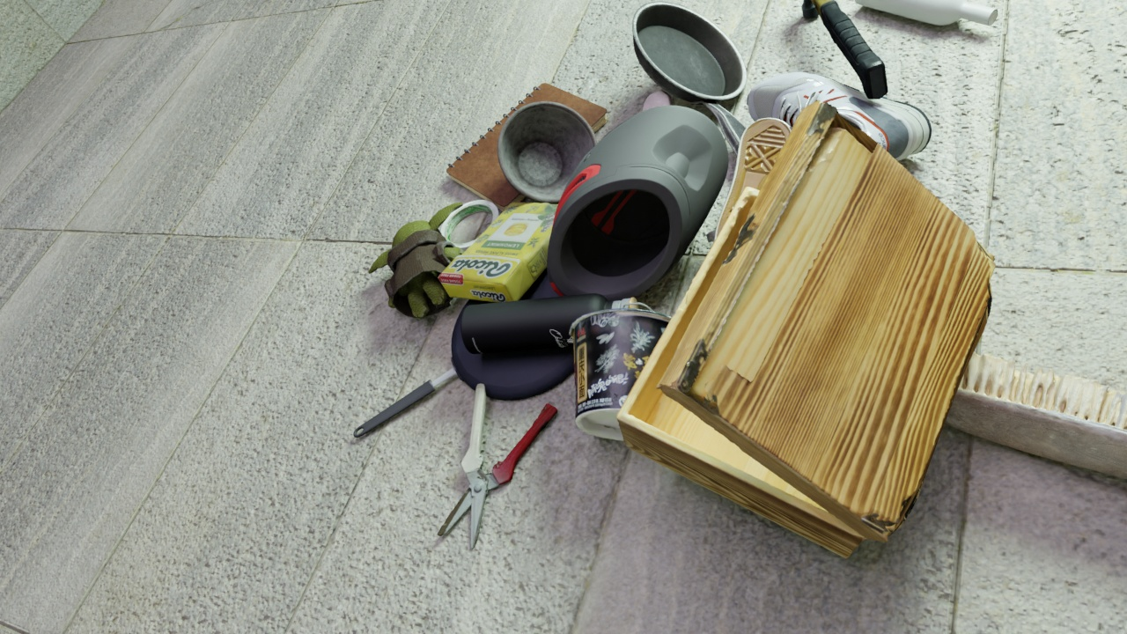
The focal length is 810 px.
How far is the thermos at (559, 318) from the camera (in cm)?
96.4
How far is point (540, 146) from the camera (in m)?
1.126
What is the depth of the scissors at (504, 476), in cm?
94.2
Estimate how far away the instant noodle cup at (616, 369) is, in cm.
87.8
